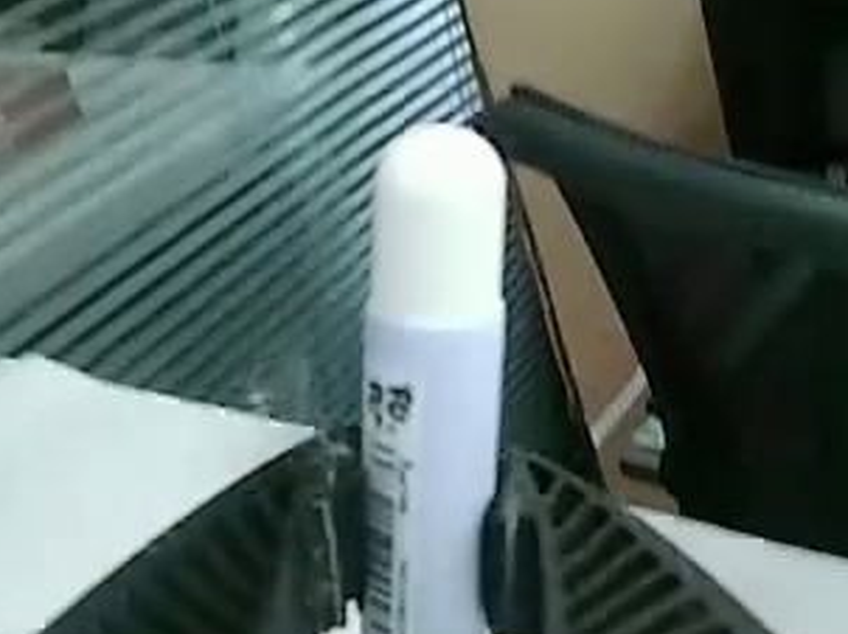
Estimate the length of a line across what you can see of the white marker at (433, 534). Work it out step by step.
Actual size ~ 1.1 cm
Edges: (369, 532), (478, 537)
Size in pixels = sqrt((478 - 369)**2 + (537 - 532)**2) = 109 px
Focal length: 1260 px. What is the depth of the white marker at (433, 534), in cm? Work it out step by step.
Depth = focal length * actual size / size in pixels = 1260 * 1.1 / 109 = 12.7 cm
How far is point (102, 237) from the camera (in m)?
1.033
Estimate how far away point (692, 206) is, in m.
0.549
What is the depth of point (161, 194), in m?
1.086
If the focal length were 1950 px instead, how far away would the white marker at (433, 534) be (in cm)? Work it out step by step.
Depth = focal length * actual size / size in pixels = 1950 * 1.1 / 109 = 19.7 cm
